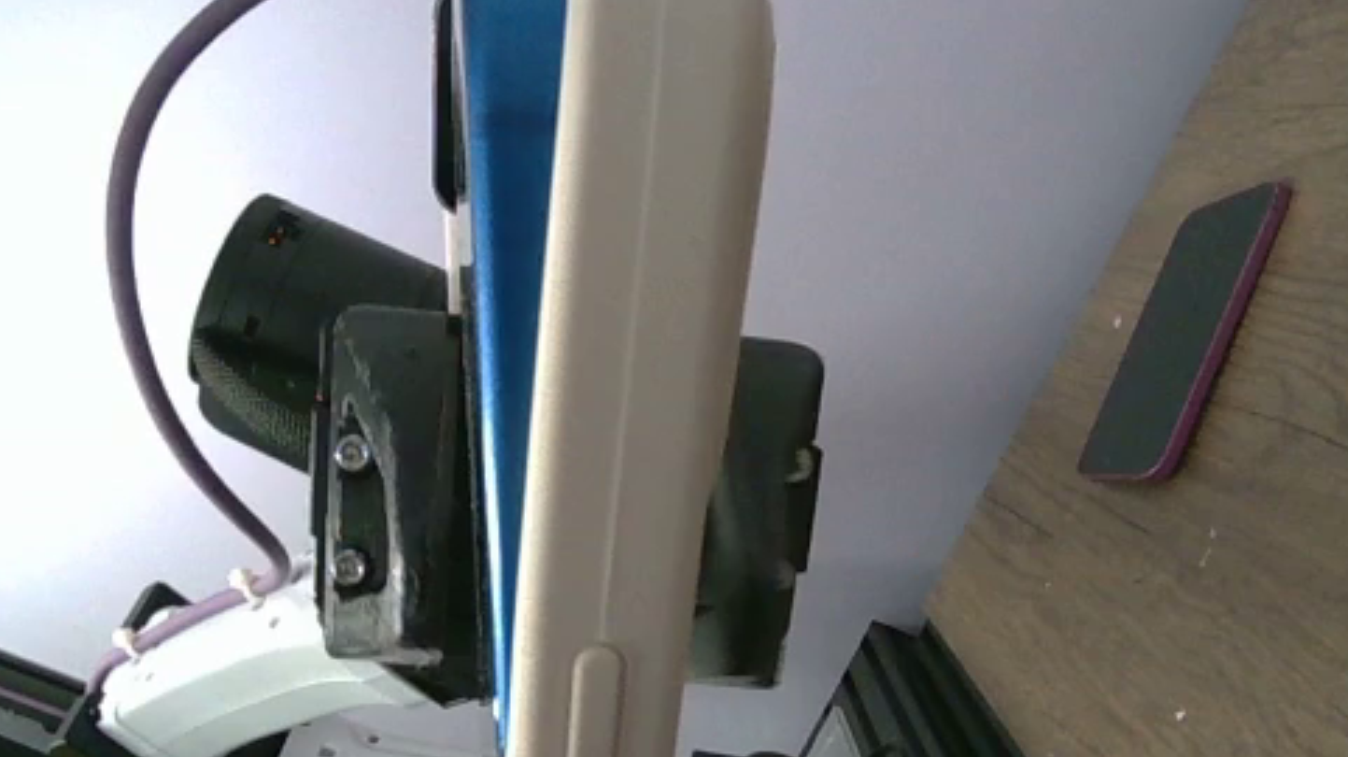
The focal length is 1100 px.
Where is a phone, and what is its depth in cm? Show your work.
Position in the image: (1206, 284)
Edge pixels: (1122, 481), (1242, 191)
Apparent size = sqrt((1242 - 1122)**2 + (481 - 191)**2) = 314 px
Real size ~ 14.8 cm
Distance from the camera = focal length * real size / apparent size = 1100 * 14.8 / 314 = 51.8 cm
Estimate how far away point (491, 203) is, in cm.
8.0
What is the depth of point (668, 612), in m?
0.071
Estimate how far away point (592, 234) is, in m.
0.065
